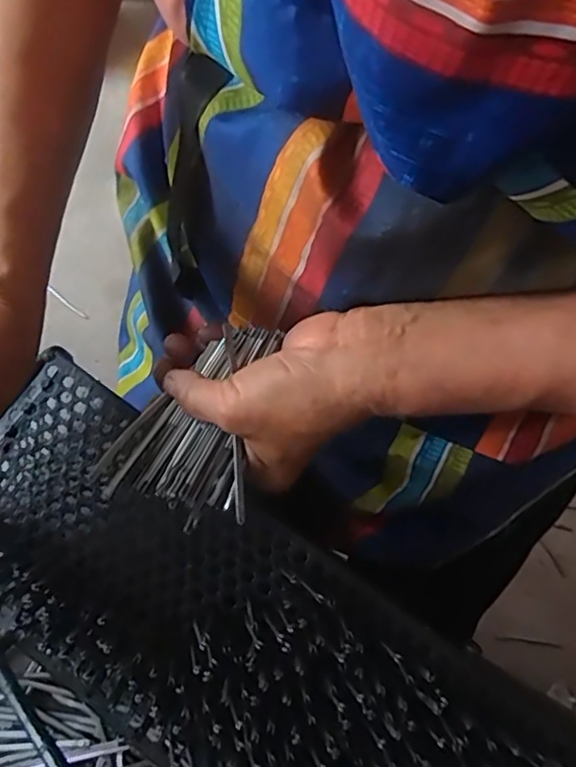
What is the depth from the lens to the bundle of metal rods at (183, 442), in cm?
33.0
